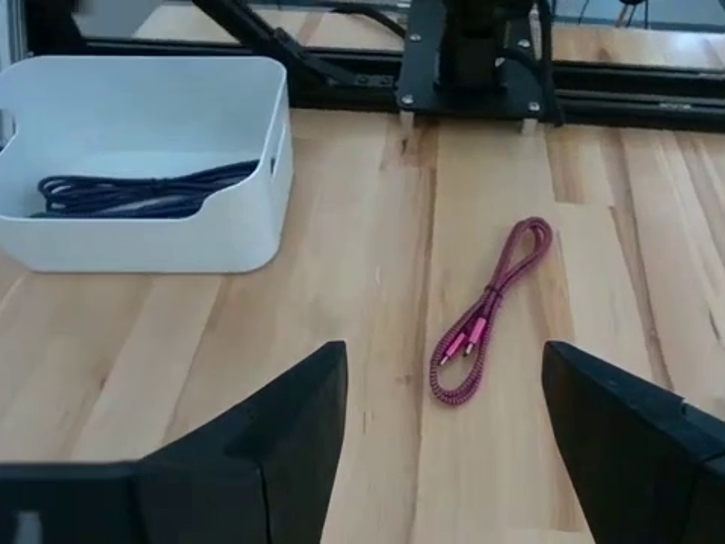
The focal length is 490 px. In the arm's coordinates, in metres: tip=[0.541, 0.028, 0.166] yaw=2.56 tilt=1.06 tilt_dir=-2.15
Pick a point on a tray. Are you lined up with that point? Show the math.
Tray: at (124, 239)
Where the gripper would land if it went straight down: (426, 536)
Offset right in the image ≈ -0.183 m
Offset up in the image ≈ 0.151 m
Image right, in the arm's axes = (cos(yaw), sin(yaw)) = (cos(2.56), sin(2.56)) = (-0.836, 0.549)
Image up, in the arm's axes = (-sin(yaw), cos(yaw)) = (-0.549, -0.836)
Move = offset right · image right + offset up · image up = -0.183 · (-0.836, 0.549) + 0.151 · (-0.549, -0.836) = (0.070, -0.227) m
Target = tip + move = (0.541, 0.028) + (0.070, -0.227) = (0.611, -0.199) m
Distance to move = √(0.070² + (-0.227)²) = 0.238 m
Lined up (within 0.02 m)? 0.238 ≥ 0.02, so no
